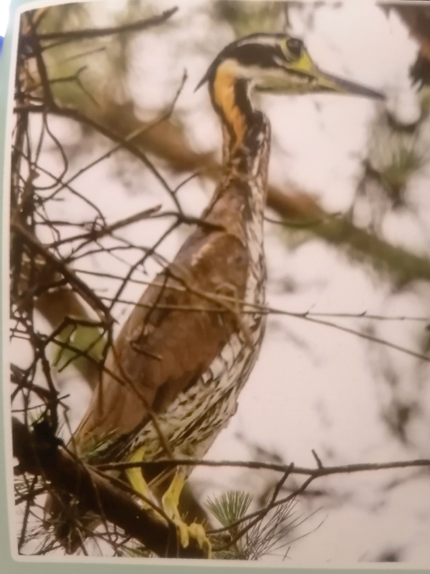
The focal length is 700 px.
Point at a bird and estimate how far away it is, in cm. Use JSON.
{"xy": [200, 298], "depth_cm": 57.3}
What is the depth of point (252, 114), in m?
0.589
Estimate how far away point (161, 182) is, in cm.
58.2
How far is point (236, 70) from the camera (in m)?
0.591
